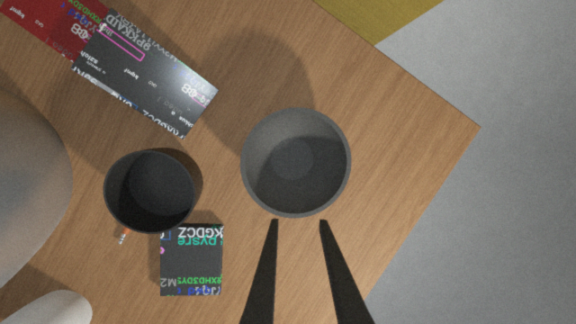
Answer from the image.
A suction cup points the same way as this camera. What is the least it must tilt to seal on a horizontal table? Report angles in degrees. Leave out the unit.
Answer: 12
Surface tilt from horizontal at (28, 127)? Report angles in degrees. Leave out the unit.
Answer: 75
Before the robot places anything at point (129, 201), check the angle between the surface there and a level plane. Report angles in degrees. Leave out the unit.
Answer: 86
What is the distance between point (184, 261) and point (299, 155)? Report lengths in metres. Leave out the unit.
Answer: 0.17
